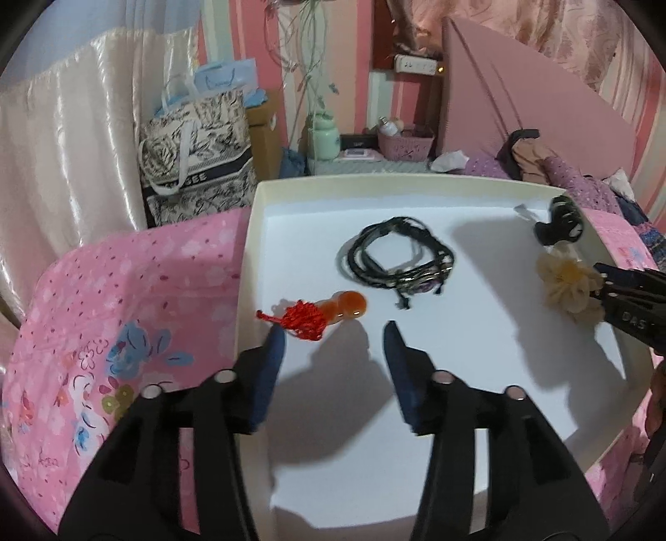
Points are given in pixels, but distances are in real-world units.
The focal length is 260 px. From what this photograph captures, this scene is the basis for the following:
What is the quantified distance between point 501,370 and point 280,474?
14.1cm

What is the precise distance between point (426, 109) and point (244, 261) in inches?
38.62

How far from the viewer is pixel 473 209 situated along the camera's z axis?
20.9cm

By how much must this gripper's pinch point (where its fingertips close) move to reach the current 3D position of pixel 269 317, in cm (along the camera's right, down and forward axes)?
(-3.3, -0.7, 0.1)

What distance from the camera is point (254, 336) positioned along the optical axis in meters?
0.13

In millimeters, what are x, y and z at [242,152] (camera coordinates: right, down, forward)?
(-190, -239, 480)

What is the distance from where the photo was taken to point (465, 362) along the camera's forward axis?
0.431 feet

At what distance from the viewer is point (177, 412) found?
0.06 m

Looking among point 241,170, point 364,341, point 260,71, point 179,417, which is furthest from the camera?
point 260,71

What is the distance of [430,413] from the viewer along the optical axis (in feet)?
0.20

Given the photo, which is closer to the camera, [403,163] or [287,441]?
[287,441]

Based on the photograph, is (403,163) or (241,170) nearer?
(241,170)

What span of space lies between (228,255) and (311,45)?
2.633 ft

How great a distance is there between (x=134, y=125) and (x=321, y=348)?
0.51 meters

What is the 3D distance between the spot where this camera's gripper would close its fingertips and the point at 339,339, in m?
0.01

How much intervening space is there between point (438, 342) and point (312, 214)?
13.1 cm

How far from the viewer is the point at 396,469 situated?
3.84 inches

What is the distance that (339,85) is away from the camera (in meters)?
0.71

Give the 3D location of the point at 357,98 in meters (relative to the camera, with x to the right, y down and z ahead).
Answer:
(0.086, -0.584, 0.756)

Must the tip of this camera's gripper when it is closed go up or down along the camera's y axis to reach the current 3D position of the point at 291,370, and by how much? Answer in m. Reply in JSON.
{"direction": "down", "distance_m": 0.022}

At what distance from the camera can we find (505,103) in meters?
0.64

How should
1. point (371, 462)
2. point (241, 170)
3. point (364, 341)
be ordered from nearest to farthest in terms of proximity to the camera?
point (371, 462)
point (364, 341)
point (241, 170)

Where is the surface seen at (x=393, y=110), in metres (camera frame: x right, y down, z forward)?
(0.226, -0.573, 0.806)

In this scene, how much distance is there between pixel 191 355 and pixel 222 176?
438 millimetres

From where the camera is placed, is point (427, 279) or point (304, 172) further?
point (304, 172)

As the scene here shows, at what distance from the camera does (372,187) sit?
0.619 ft

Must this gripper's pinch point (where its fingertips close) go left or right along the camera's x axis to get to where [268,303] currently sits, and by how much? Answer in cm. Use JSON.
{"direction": "left", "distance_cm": 4.0}
